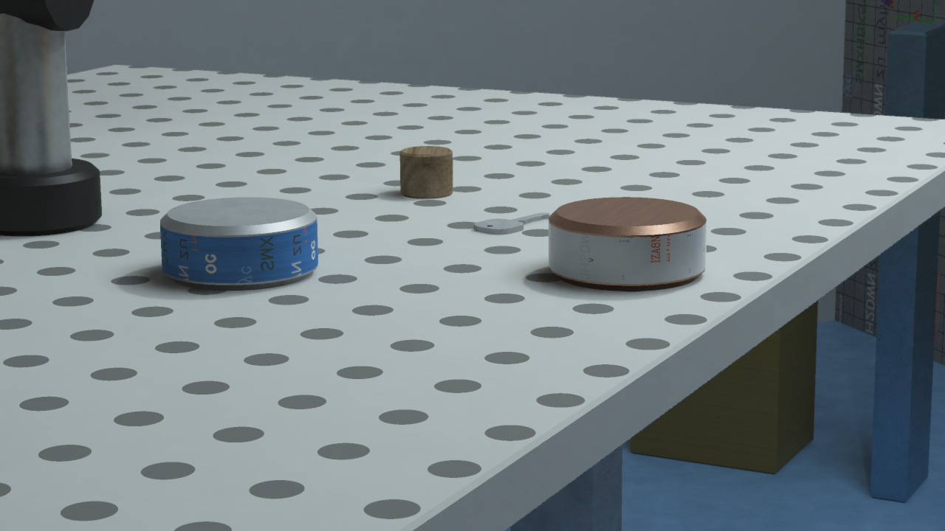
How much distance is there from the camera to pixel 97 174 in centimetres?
124.3

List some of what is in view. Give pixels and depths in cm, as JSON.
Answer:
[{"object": "can", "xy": [627, 243], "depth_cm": 106.5}, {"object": "key", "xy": [507, 224], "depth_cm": 122.3}]

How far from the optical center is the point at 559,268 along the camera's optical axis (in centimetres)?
109.2

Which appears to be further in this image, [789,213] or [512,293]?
[789,213]

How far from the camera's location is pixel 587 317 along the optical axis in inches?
40.31

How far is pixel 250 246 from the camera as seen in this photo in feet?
3.527

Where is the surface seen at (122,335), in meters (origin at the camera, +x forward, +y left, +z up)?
(0.997, 0.171, -0.034)

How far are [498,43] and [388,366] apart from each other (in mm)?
3059

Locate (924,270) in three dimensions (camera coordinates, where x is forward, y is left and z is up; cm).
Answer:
(326.0, -72.1, -0.8)

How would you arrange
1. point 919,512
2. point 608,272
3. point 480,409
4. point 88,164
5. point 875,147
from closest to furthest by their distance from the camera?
point 480,409
point 608,272
point 88,164
point 875,147
point 919,512

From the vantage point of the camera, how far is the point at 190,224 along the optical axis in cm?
108.2

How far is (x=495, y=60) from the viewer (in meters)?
3.965

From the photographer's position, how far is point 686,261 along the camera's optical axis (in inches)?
42.47

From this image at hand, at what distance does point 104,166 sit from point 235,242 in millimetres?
393

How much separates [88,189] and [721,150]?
1.586 ft

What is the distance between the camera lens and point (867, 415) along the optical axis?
148.09 inches

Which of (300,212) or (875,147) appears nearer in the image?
(300,212)

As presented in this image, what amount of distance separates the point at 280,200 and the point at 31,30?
7.63 inches
